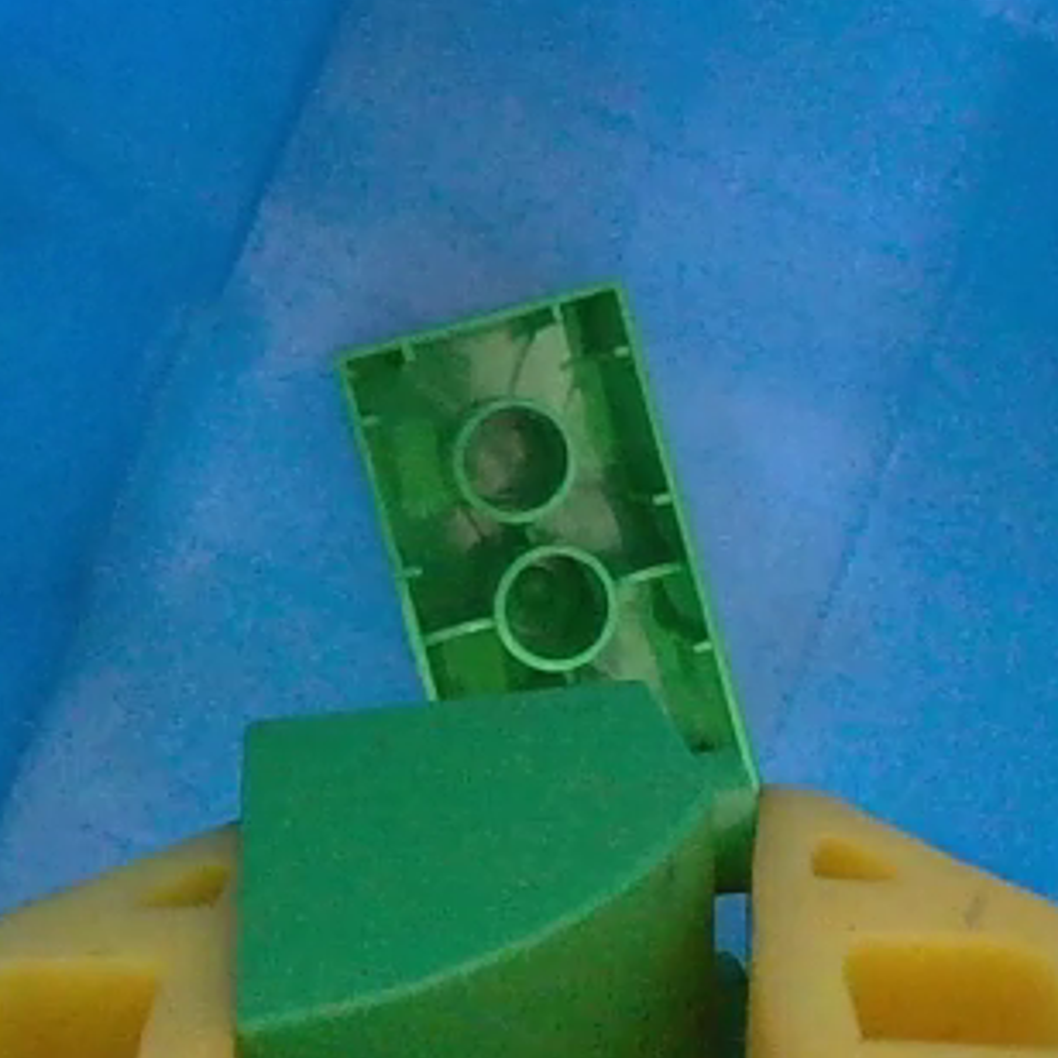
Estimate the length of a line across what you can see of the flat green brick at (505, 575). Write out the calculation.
Real span ≈ 3.2 cm
Edges: (402, 604), (683, 526)
Span in the image = √((683 - 402)² + (604 - 526)²) = 292 px
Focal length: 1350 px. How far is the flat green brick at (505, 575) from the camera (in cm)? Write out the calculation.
Depth = focal length × real span / span in the image = 1350 × 3.2 / 292 = 14.8 cm
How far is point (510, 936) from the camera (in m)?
0.069
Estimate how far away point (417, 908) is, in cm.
7.1
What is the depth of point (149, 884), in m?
0.079
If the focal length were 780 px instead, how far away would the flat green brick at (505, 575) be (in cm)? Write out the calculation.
Depth = focal length × real span / span in the image = 780 × 3.2 / 292 = 8.5 cm
